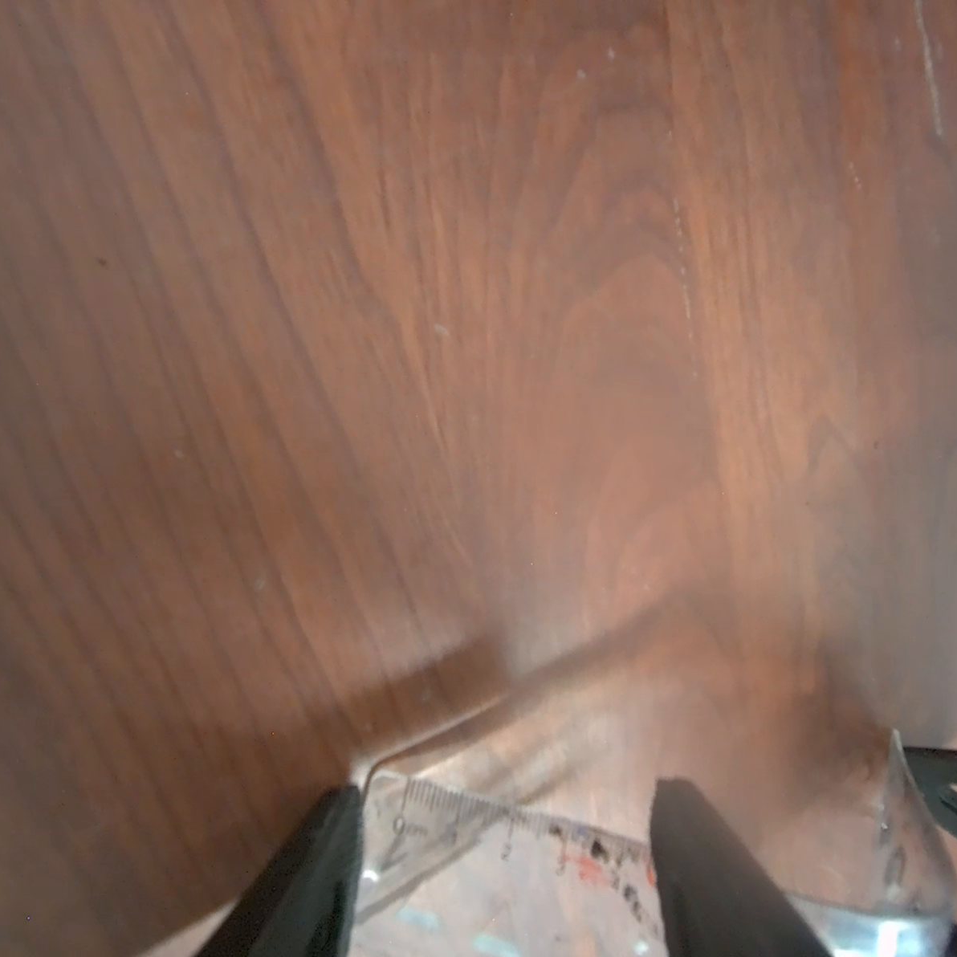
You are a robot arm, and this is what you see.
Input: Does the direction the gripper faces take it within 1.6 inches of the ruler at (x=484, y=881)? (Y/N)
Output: Y
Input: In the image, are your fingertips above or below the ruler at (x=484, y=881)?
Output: above
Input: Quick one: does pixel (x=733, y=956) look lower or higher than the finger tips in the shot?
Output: lower
